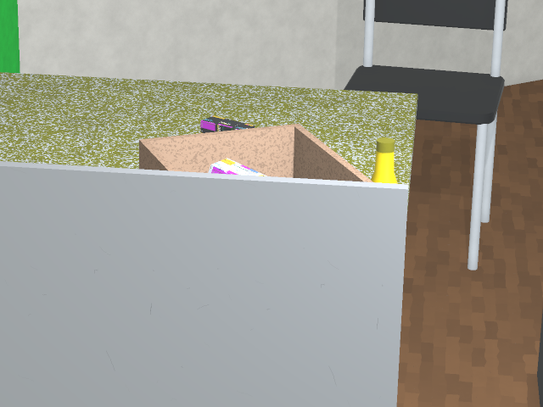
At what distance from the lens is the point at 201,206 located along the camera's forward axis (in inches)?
86.81

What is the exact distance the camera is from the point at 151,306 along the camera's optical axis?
226.8cm

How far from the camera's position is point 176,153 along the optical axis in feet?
9.13

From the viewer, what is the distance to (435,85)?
4.57 meters

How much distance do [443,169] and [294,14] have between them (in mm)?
786

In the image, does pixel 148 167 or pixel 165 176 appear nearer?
pixel 165 176

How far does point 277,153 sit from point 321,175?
13.2 centimetres

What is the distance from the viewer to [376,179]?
2.60 meters

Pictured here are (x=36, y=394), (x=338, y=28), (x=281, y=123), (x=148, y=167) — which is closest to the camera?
(x=36, y=394)

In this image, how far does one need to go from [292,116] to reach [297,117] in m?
0.01

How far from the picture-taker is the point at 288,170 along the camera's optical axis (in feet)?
9.43

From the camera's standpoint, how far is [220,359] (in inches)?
89.95

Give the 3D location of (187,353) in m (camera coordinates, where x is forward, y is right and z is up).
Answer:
(2.287, -0.120, -0.216)

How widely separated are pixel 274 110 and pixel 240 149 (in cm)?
69.1

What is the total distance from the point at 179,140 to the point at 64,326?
0.58m

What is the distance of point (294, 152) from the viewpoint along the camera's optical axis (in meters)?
2.86

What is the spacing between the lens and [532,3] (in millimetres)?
6154

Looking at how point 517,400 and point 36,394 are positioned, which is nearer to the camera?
point 36,394

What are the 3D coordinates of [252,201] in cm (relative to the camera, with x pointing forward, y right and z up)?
(219.4, -2.6, 0.3)

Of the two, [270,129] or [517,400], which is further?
[517,400]

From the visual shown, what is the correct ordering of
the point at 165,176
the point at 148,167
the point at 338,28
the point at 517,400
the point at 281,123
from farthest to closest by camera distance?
1. the point at 338,28
2. the point at 517,400
3. the point at 281,123
4. the point at 148,167
5. the point at 165,176

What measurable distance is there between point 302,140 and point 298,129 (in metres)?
0.03

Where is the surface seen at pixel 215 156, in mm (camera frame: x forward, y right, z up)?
(2811, -100, 83)
